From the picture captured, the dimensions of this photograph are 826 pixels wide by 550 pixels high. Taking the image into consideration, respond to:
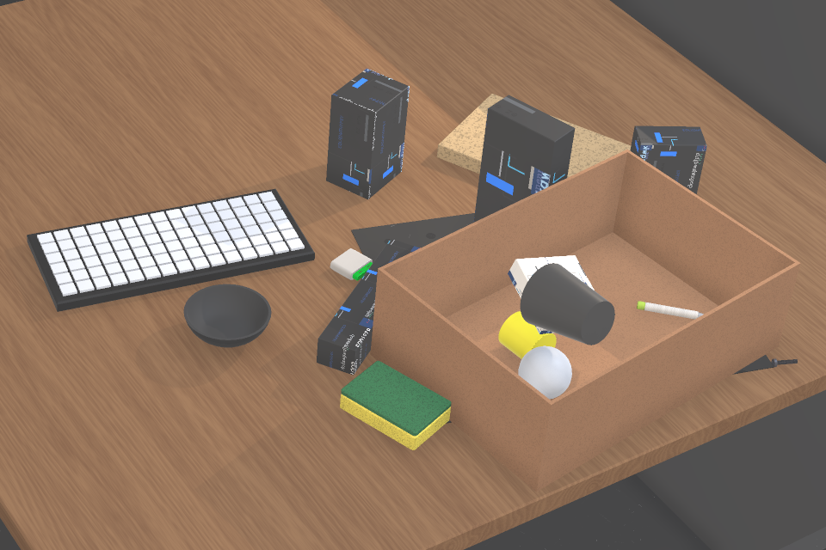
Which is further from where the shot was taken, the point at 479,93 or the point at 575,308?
the point at 479,93

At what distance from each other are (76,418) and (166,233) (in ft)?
0.996

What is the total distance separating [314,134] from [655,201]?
45.6cm

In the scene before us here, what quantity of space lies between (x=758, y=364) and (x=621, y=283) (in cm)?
19.0

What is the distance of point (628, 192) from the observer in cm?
220.9

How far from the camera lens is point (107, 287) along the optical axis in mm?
2087

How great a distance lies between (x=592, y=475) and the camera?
1.938 metres

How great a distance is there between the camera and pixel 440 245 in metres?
2.027

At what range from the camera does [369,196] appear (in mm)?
2274

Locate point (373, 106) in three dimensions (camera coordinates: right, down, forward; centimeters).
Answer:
(-4.6, -19.6, 220.6)

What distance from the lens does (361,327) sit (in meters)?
2.033

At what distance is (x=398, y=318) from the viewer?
6.511 ft

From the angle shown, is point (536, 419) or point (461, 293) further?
point (461, 293)

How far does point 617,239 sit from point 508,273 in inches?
8.73

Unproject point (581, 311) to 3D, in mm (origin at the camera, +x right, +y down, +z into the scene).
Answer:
(171, 37, 1928)

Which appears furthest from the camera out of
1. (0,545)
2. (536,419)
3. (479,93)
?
(0,545)

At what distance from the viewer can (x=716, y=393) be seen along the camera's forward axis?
6.731ft
